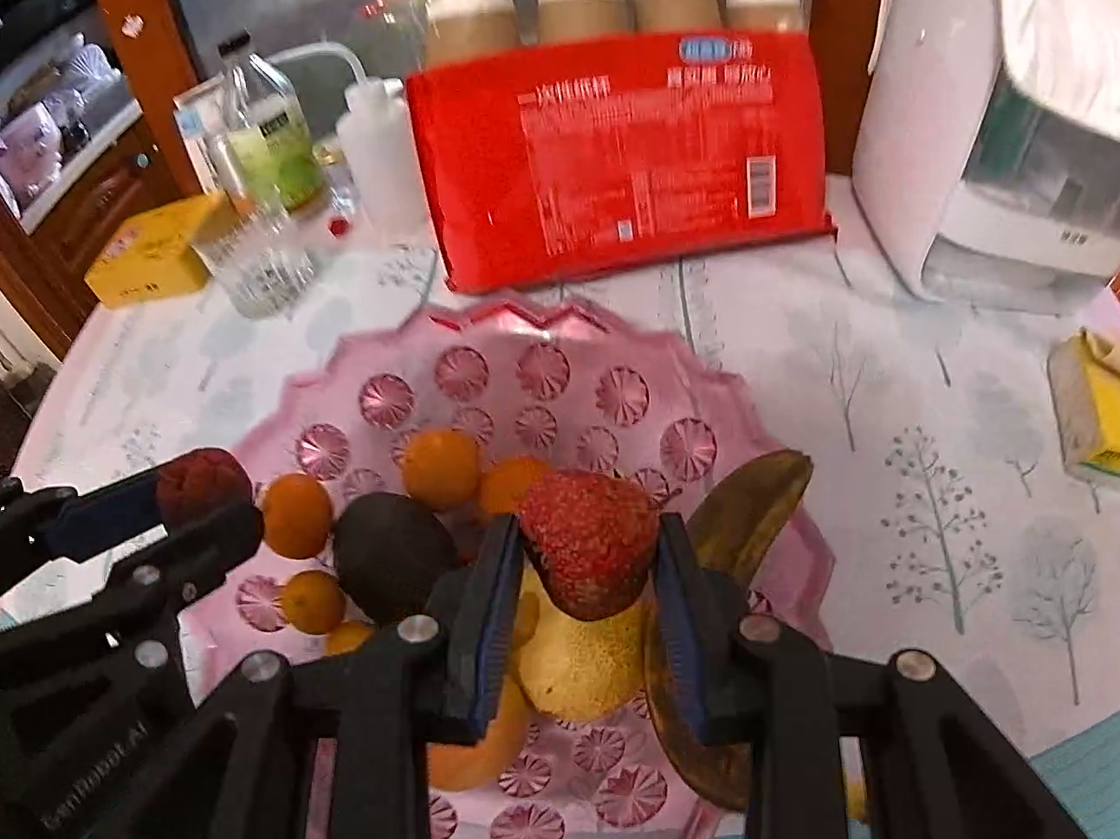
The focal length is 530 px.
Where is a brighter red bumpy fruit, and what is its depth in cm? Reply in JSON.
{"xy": [591, 526], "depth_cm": 10.3}
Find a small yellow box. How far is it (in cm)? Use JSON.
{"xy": [148, 261], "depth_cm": 36.5}
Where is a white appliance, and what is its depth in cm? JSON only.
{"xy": [980, 202], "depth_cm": 24.8}
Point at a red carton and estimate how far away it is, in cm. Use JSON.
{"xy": [619, 151], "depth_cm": 29.8}
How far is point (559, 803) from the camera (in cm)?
16.0
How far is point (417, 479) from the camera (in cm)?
23.9
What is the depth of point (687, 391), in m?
0.244
